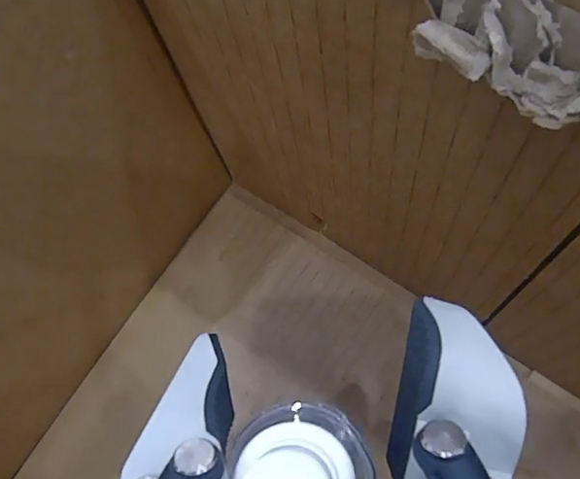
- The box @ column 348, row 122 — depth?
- About 14.2 cm
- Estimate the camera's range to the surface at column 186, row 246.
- About 24.7 cm
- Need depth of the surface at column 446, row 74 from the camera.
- About 10.3 cm
